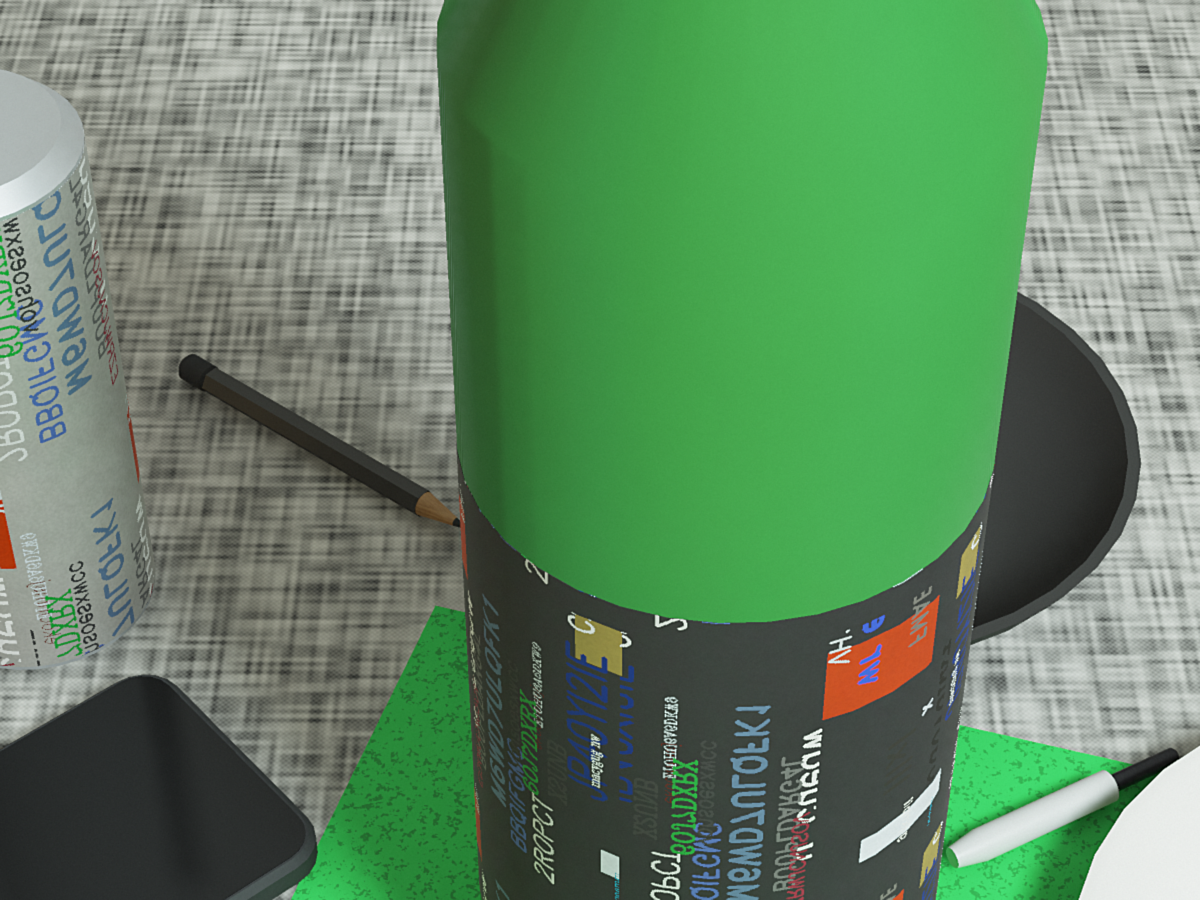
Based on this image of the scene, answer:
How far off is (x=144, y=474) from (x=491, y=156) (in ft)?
1.01

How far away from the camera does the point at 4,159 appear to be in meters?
0.53

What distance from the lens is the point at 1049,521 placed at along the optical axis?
0.63 metres

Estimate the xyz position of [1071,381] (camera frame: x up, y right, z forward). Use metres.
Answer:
(0.016, 0.113, 0.646)

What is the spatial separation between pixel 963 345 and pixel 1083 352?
263 millimetres

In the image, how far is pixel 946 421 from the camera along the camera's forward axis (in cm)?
39.8

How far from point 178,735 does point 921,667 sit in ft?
0.69

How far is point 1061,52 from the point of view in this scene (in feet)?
2.59

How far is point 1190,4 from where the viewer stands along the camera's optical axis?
808mm

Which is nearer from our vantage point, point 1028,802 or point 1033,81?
point 1033,81

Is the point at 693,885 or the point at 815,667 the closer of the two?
the point at 815,667

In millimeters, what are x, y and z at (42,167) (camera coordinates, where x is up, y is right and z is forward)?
(56, -110, 530)

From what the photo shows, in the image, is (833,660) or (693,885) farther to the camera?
(693,885)

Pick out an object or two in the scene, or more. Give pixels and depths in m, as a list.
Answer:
- plug [1053, 811]: 0.572 m

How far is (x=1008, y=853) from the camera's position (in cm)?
57.2

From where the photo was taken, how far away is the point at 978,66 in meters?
0.36

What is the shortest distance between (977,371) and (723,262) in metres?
0.06

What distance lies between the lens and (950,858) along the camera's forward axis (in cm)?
56.8
